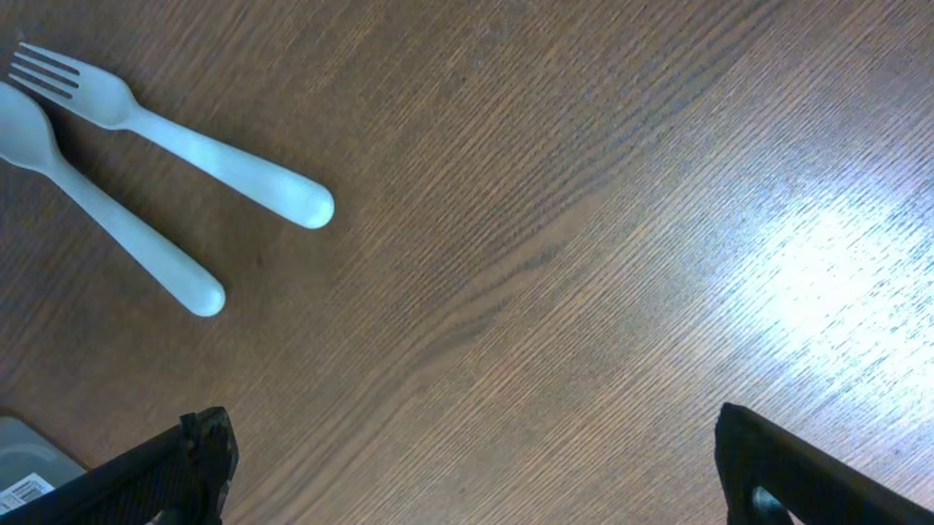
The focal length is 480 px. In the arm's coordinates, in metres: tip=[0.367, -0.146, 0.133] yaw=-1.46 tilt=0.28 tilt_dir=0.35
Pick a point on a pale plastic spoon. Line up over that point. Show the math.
Pale plastic spoon: at (26, 139)
Spot straight below the gripper: (483, 287)
Gap right in the picture ~ -0.223 m
Gap up in the picture ~ 0.070 m
Picture right, in the arm's axes = (cos(yaw), sin(yaw)) = (cos(-1.46), sin(-1.46)) = (0.111, -0.994)
Picture up, in the arm's axes = (-sin(yaw), cos(yaw)) = (0.994, 0.111)
Move = gap right * picture right + gap up * picture up = -0.223 * (0.111, -0.994) + 0.070 * (0.994, 0.111) = (0.045, 0.229) m
Goal = tip + move = (0.367, -0.146) + (0.045, 0.229) = (0.412, 0.083) m
Length of the move = sqrt(0.045**2 + 0.229**2) = 0.233 m
Lined up to begin with (within 0.02 m)? 0.233 >= 0.02, so no
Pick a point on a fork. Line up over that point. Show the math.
Fork: at (98, 99)
Spot straight below the gripper: (483, 287)
Gap right in the picture ~ -0.184 m
Gap up in the picture ~ 0.089 m
Picture right, in the arm's axes = (cos(yaw), sin(yaw)) = (cos(-1.46), sin(-1.46)) = (0.111, -0.994)
Picture up, in the arm's axes = (-sin(yaw), cos(yaw)) = (0.994, 0.111)
Move = gap right * picture right + gap up * picture up = -0.184 * (0.111, -0.994) + 0.089 * (0.994, 0.111) = (0.068, 0.193) m
Goal = tip + move = (0.367, -0.146) + (0.068, 0.193) = (0.435, 0.047) m
Length of the move = sqrt(0.068**2 + 0.193**2) = 0.205 m
Lined up to begin with (within 0.02 m)? 0.205 >= 0.02, so no
